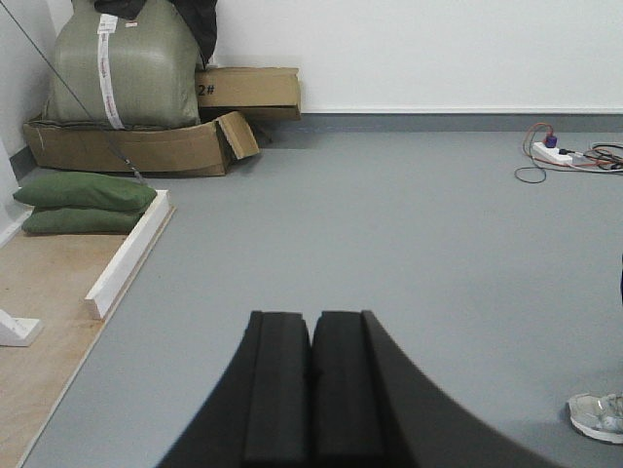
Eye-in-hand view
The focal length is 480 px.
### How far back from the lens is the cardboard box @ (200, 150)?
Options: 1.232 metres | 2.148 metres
2.148 metres

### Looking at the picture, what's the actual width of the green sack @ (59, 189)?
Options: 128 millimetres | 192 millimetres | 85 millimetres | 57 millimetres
128 millimetres

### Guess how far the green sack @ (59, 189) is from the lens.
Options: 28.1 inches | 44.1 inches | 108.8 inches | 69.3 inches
69.3 inches

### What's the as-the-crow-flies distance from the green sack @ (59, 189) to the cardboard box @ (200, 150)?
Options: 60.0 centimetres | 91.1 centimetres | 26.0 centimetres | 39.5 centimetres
60.0 centimetres

